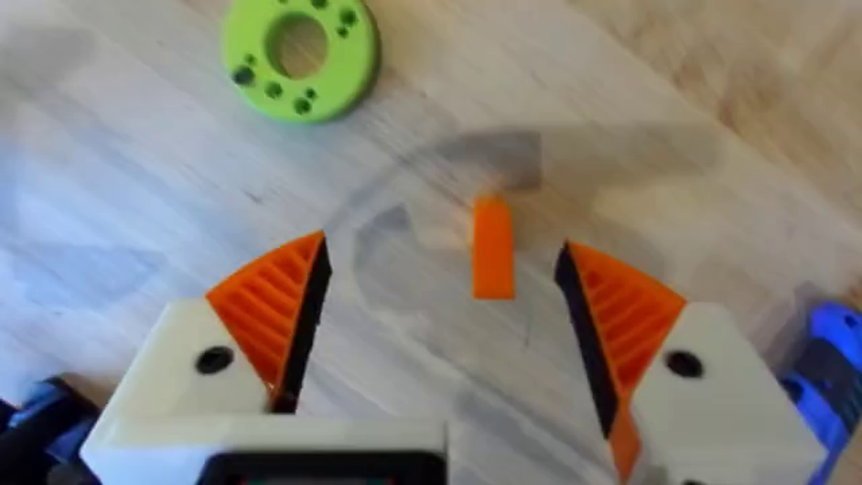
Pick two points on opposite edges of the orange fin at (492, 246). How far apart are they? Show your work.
Actual size ≈ 2.1 cm
Edge pixels: (471, 248), (513, 246)
Size in the image = √((513 - 471)² + (248 - 246)²) = 42 px
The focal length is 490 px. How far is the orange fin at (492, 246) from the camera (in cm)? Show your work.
Depth = focal length × actual size / size in the image = 490 × 2.1 / 42 = 24.5 cm
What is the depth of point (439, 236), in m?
0.32
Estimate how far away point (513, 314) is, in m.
0.33
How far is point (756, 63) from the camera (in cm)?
28.9
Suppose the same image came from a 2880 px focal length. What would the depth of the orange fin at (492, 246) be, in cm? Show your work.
Depth = focal length × actual size / size in the image = 2880 × 2.1 / 42 = 144.0 cm
